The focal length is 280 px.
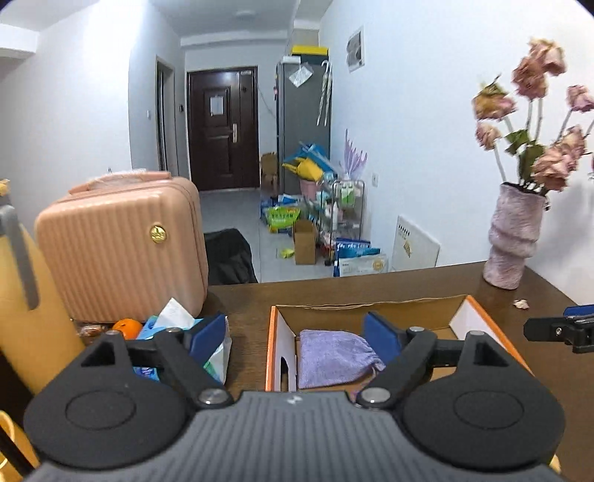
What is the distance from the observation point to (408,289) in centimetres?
54.7

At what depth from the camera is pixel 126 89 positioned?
1.834 meters

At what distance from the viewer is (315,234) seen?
210.3cm

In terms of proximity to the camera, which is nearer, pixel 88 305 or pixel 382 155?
pixel 88 305

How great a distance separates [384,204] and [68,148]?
112.88 inches

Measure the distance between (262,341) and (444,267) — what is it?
0.486m

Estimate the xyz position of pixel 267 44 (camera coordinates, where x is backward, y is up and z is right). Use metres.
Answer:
(-3.548, 3.244, -0.450)

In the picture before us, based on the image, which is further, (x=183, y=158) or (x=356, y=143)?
(x=183, y=158)

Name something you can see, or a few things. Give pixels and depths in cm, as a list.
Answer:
- pink ribbed case [123,245]: 35.4 cm
- orange [126,328]: 35.0 cm
- box [273,334]: 33.4 cm

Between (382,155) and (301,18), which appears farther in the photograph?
(301,18)

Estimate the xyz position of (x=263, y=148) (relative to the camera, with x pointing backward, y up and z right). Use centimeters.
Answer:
(-429.8, 161.5, -51.9)

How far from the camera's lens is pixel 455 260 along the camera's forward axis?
1016 mm

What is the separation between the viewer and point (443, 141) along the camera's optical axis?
40.39 inches

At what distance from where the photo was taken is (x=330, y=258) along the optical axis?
2.091 m

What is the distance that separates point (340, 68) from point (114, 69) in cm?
210.0

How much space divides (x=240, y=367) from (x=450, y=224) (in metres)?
1.035

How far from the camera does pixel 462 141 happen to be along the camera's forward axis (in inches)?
35.54

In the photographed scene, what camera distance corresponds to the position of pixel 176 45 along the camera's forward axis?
115.78 inches
